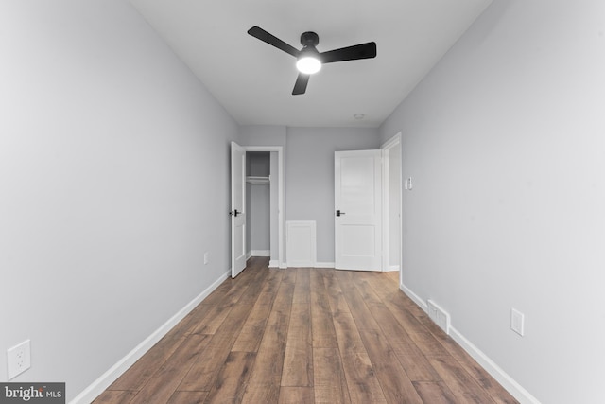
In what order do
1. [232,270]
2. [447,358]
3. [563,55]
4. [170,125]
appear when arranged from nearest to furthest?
[563,55] → [447,358] → [170,125] → [232,270]

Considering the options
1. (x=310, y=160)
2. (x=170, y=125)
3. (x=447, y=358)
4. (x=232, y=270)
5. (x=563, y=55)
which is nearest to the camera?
(x=563, y=55)

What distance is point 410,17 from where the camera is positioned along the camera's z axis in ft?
6.72

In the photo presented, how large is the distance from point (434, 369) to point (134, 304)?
6.73 feet

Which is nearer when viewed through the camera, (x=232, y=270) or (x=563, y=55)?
(x=563, y=55)

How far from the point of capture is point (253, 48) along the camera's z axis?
2.44m

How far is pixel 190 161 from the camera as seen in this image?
2834mm

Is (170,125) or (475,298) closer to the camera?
(475,298)

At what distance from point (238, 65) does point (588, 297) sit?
295 centimetres

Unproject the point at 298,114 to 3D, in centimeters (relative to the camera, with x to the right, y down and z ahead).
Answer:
(-6, -130, 418)

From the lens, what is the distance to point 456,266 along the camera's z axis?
7.44 ft

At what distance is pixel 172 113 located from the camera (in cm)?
247

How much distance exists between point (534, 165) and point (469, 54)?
109 cm

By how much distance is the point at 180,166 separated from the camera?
2604mm

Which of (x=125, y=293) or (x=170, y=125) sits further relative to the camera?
(x=170, y=125)

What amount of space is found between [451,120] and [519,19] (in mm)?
833

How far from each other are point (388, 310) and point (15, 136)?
301cm

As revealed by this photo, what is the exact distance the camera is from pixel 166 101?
2.38 m

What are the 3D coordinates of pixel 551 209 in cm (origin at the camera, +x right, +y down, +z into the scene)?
(124, 4, 141)

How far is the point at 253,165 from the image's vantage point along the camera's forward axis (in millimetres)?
6211

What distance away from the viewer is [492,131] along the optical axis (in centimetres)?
184

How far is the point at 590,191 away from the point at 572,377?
0.85 meters

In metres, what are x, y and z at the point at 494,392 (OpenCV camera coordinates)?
(1.11, 1.10, 1.64)
